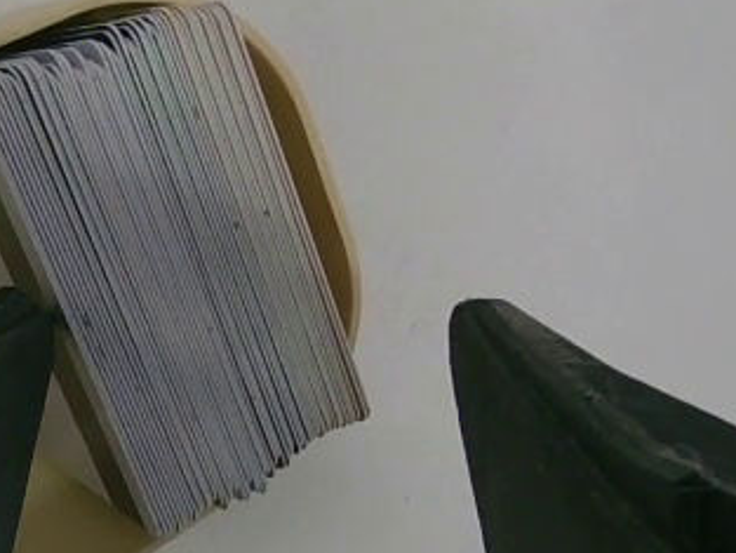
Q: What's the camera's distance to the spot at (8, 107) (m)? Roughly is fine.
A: 0.13 meters
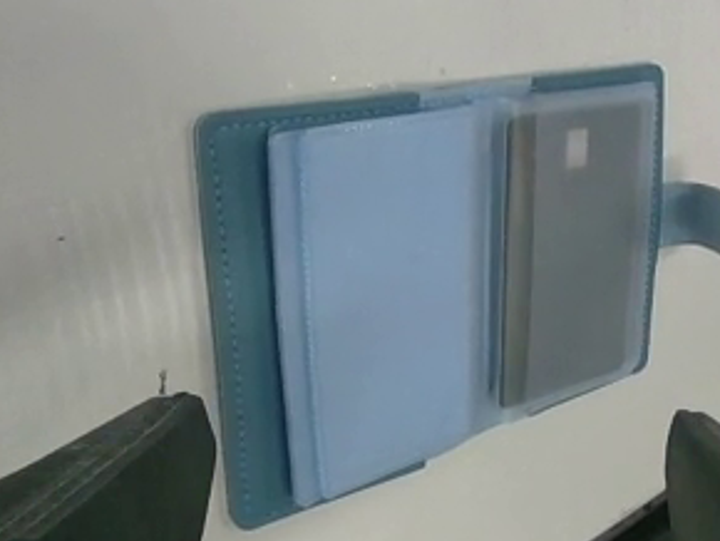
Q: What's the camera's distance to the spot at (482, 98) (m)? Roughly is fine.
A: 0.25 meters
